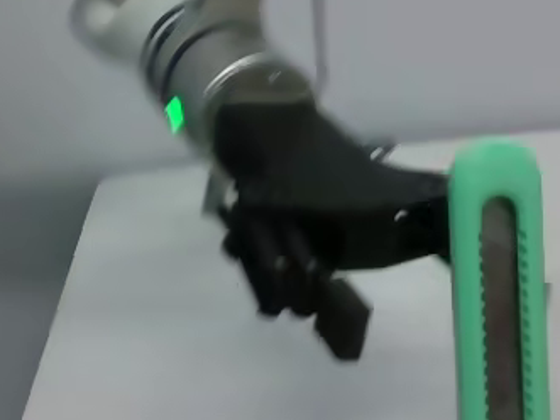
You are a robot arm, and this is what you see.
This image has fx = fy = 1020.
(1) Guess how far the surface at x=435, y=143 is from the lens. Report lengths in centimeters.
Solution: 84.5 cm
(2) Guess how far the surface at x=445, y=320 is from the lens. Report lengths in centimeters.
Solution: 57.7 cm
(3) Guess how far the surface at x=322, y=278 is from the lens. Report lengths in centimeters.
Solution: 38.9 cm
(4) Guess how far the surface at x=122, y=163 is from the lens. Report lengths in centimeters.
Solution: 85.9 cm
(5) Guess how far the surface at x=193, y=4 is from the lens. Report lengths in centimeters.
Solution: 54.1 cm
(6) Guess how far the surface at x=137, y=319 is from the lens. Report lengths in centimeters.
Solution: 60.5 cm
